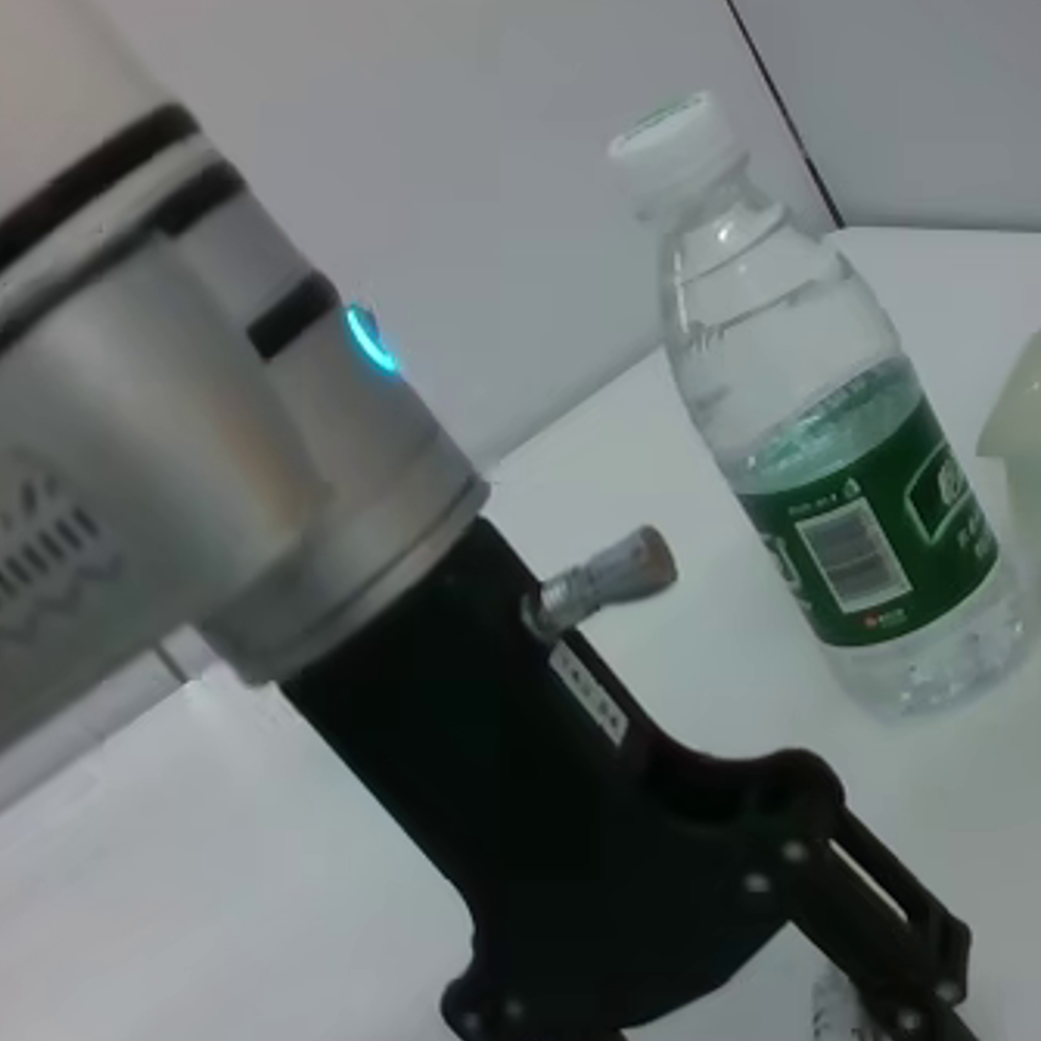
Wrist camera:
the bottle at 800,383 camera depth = 49 centimetres
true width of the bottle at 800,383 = 6 centimetres
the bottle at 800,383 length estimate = 18 centimetres
